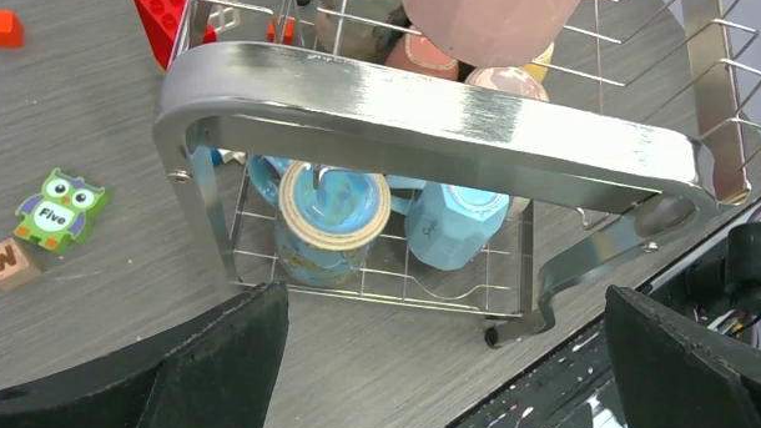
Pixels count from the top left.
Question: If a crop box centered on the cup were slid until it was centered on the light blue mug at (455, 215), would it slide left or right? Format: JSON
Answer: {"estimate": "right"}

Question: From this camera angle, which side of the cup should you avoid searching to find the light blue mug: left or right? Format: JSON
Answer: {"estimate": "left"}

